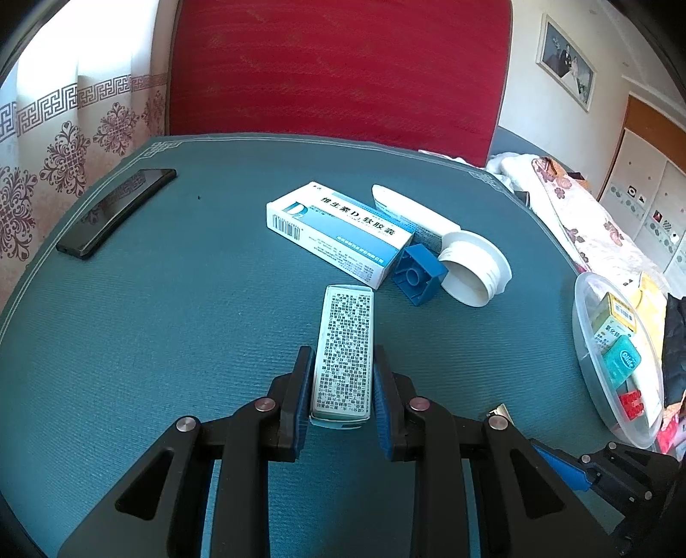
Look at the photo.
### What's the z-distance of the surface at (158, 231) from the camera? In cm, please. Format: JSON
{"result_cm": 19.7}

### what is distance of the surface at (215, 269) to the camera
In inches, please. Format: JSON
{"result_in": 7.0}

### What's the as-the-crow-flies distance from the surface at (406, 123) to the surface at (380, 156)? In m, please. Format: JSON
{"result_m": 0.889}

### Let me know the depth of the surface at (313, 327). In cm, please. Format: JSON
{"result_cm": 16.0}

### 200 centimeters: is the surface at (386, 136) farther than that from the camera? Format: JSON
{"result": false}

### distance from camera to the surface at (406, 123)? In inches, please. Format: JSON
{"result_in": 42.0}

